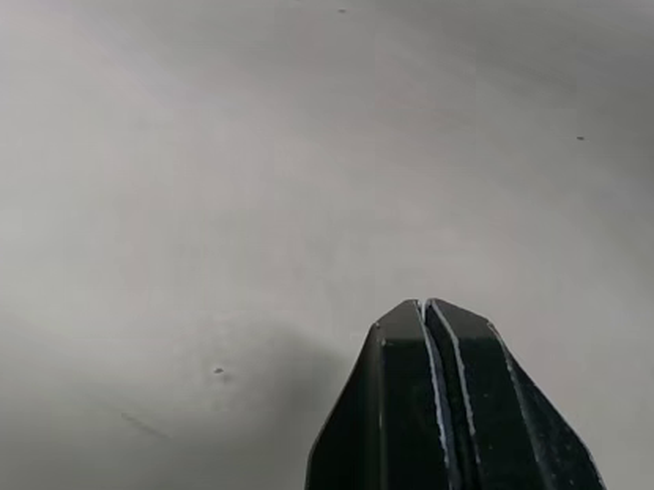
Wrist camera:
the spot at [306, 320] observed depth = 14 cm
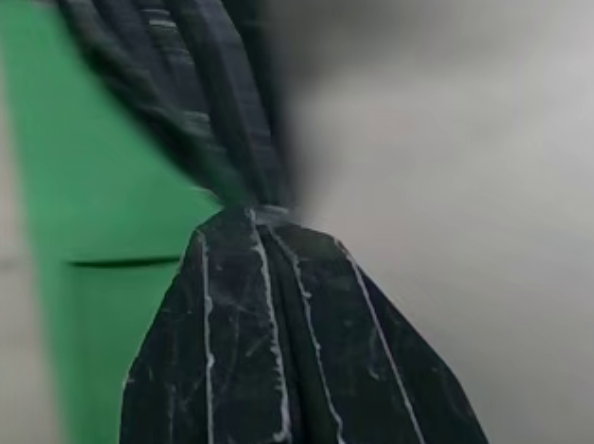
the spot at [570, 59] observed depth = 14 cm
